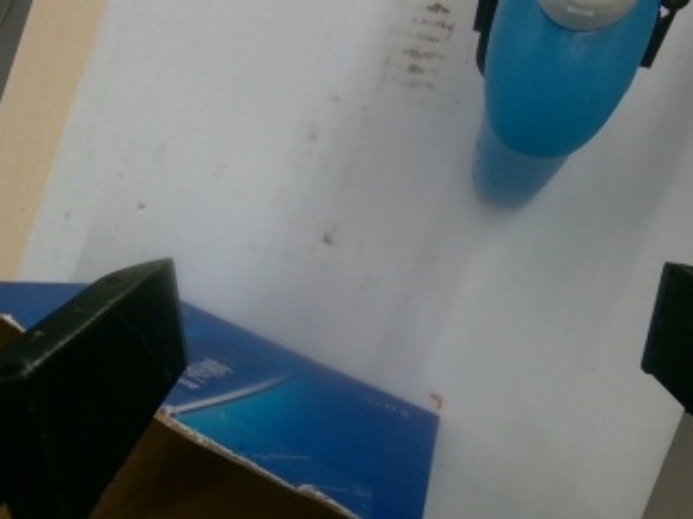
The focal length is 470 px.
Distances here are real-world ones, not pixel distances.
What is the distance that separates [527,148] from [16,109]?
0.439 m

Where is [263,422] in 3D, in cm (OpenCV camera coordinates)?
(-3.8, 7.4, 21.4)

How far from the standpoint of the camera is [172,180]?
374 millimetres

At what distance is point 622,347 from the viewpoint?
11.59 inches

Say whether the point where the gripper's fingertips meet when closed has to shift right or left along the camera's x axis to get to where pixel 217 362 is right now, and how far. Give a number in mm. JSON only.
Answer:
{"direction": "left", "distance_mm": 86}

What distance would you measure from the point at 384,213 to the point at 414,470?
0.174 meters

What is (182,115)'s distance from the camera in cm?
37.3

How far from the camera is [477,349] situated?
1.035ft

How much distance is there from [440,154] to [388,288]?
0.330ft

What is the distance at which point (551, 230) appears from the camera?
12.07 inches

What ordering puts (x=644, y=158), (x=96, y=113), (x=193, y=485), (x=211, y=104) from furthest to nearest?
(x=96, y=113)
(x=211, y=104)
(x=193, y=485)
(x=644, y=158)

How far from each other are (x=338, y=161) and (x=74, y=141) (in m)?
0.227

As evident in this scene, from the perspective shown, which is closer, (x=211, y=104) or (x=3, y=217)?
(x=211, y=104)

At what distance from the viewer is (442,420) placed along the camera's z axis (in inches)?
12.58

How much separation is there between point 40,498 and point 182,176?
0.335 m

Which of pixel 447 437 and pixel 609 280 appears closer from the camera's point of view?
pixel 609 280

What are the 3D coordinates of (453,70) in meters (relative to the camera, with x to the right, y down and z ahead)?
(0.075, -0.132, 0.324)

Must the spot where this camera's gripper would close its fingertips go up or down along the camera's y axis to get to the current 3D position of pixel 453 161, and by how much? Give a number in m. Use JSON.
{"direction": "up", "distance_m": 0.076}

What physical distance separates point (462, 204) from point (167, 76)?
25.2 cm

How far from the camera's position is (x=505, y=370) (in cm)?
31.1

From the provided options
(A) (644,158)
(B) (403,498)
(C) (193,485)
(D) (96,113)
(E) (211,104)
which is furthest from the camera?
(D) (96,113)

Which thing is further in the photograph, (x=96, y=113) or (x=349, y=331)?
(x=96, y=113)

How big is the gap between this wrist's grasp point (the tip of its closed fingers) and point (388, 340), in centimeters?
22.3

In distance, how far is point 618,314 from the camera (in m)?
0.296

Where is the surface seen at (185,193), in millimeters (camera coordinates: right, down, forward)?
(-125, -51, 371)

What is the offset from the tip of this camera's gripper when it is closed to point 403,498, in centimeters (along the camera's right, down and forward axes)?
(0.9, 9.1, 8.0)

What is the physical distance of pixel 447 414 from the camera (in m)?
0.319
